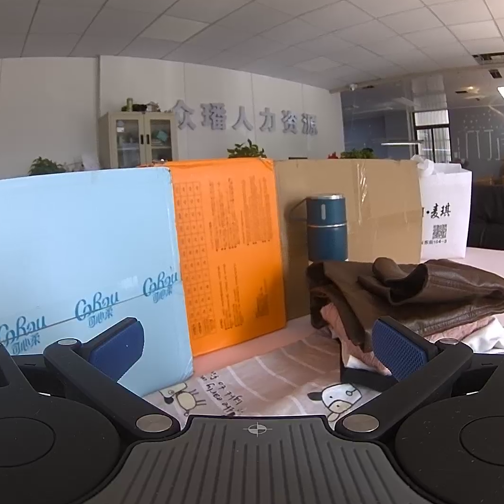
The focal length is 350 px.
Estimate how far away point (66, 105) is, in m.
3.35
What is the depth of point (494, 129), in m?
5.37
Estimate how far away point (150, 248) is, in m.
0.39
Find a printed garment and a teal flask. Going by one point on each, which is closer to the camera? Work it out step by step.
Printed garment: pixel (267, 387), depth ~ 41.3 cm
Teal flask: pixel (327, 226), depth ~ 54.0 cm
Depths: 41.3 < 54.0
Closer to the camera: printed garment
